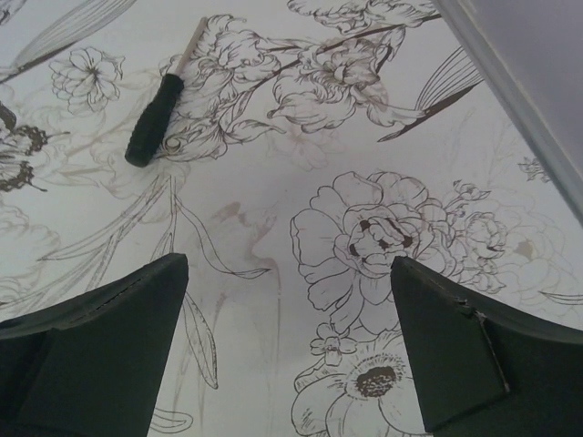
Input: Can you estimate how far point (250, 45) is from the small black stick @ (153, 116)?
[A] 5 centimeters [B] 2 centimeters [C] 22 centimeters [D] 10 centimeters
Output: [D] 10 centimeters
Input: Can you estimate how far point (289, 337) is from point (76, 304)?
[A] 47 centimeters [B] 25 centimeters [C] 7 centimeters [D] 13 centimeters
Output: [D] 13 centimeters
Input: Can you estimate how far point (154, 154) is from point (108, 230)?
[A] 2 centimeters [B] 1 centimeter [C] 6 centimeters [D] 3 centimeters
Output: [C] 6 centimeters
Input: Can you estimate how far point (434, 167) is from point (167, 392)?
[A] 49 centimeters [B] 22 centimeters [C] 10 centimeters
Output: [B] 22 centimeters
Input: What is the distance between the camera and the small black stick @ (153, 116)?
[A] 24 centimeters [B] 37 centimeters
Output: [A] 24 centimeters
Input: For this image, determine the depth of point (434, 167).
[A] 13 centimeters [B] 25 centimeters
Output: [B] 25 centimeters
